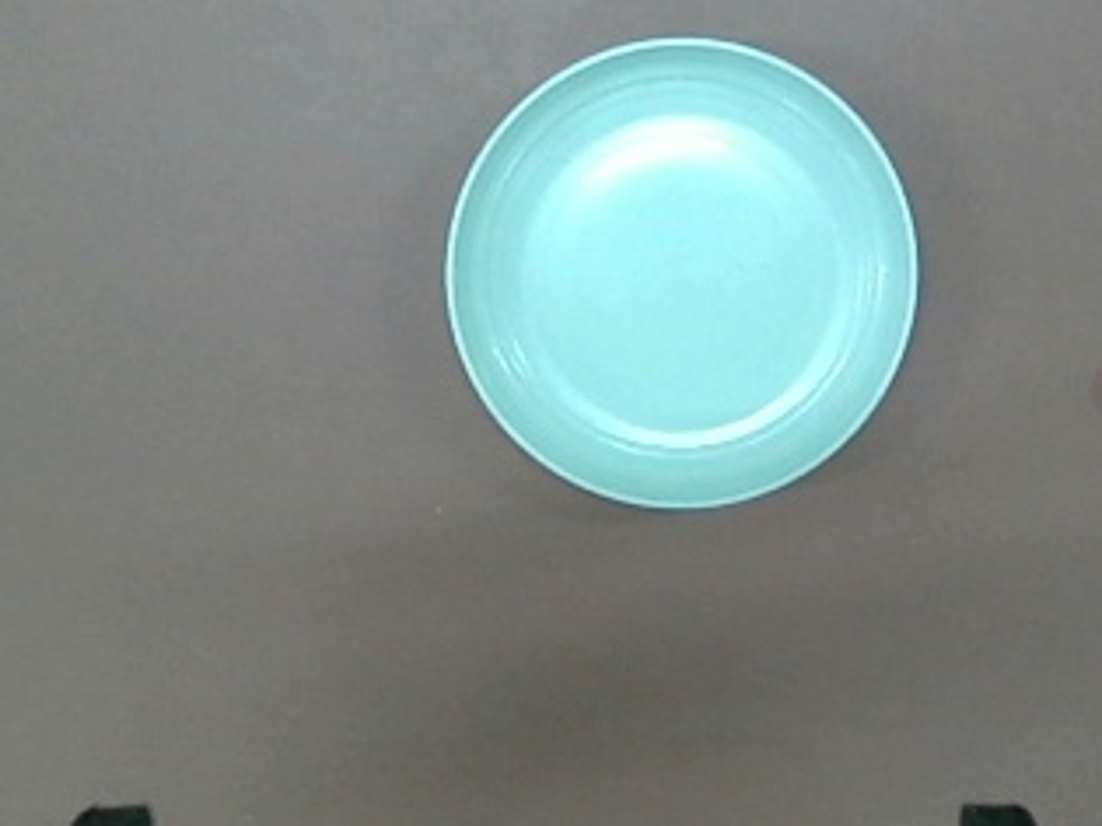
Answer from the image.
| the green plate width | 198 mm. |
